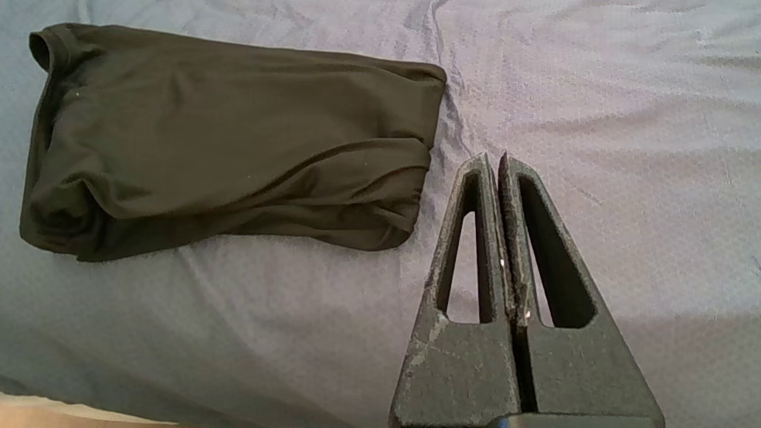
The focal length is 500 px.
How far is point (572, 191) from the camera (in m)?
0.43
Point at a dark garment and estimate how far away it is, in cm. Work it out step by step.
Pixel: (205, 138)
Edges: (31, 139), (429, 161)
Span in the image = √((429 − 31)² + (161 − 139)²) = 399 px
Real span ≈ 32.7 cm
Distance from the camera = focal length × real span / span in the image = 500 × 32.7 / 399 = 41.0 cm
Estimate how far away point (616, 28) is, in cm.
62.2
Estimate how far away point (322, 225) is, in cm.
39.2
